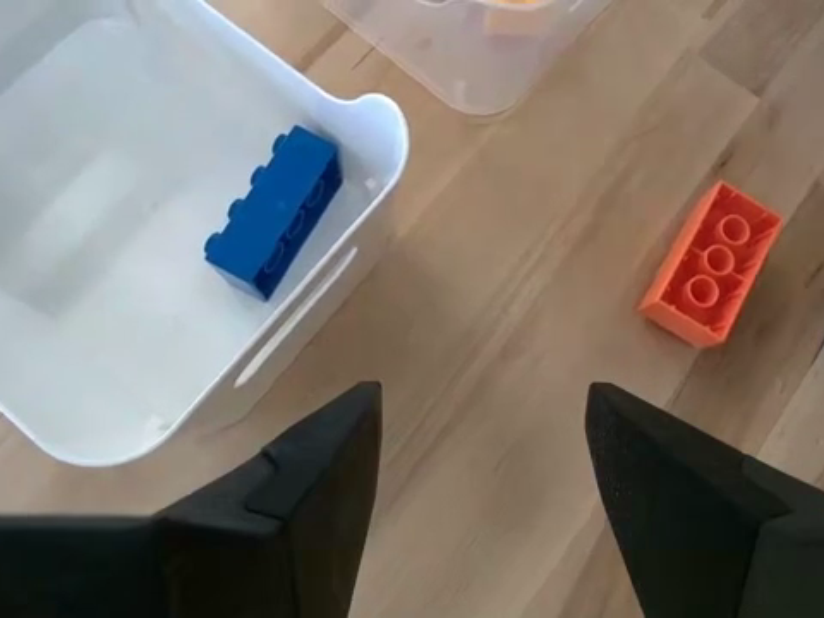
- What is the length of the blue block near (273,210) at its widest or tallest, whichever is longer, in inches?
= 2.6
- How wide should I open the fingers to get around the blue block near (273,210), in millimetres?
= 28
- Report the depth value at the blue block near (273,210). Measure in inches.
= 8.3
